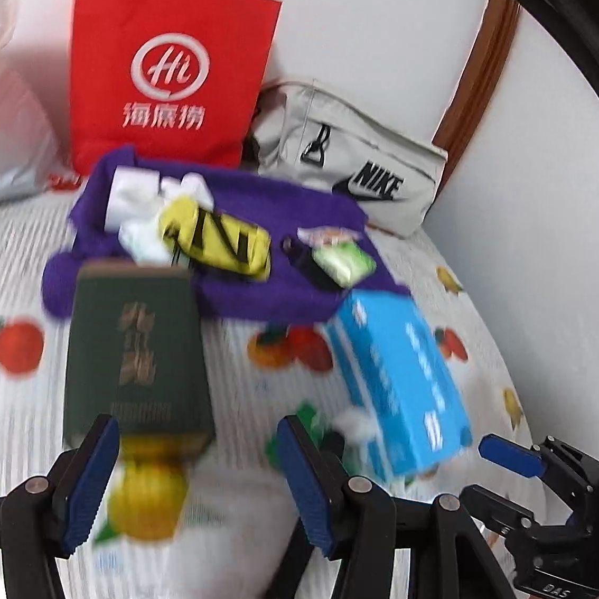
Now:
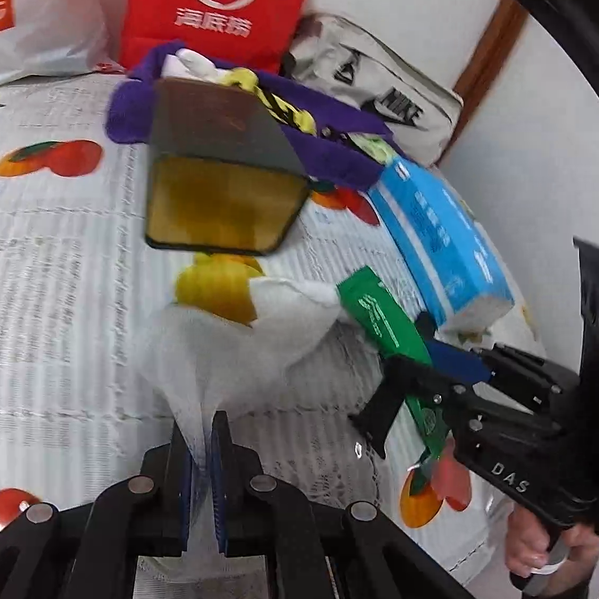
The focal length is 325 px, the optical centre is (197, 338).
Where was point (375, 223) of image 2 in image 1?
[327, 366]
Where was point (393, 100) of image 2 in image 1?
[369, 176]
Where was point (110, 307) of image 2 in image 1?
hidden
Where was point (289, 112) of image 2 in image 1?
[242, 240]
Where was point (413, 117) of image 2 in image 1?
[392, 190]
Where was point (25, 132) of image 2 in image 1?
out of view
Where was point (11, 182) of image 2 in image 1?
out of view
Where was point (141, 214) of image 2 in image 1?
hidden
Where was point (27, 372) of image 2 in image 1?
hidden
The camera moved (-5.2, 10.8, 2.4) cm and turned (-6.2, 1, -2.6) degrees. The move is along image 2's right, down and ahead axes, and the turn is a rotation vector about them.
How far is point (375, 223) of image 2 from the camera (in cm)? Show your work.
Match in image 1: (327, 366)
Lens distortion: too large to triangulate
Estimated depth ≈ 25.1 cm
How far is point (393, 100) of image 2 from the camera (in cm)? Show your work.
Match in image 1: (369, 176)
Lens distortion: too large to triangulate
Estimated depth ≈ 32.6 cm
